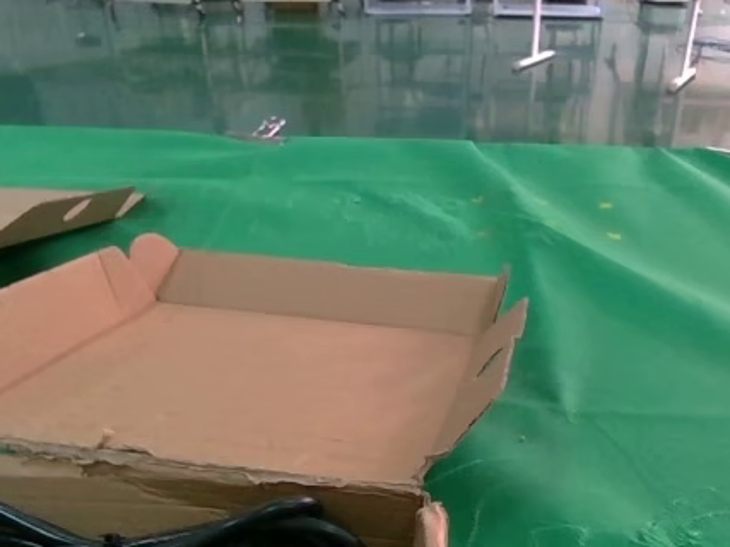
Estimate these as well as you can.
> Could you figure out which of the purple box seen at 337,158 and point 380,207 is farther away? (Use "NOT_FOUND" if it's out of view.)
NOT_FOUND
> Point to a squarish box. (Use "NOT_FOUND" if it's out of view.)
226,387
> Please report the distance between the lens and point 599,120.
About 9.1 ft
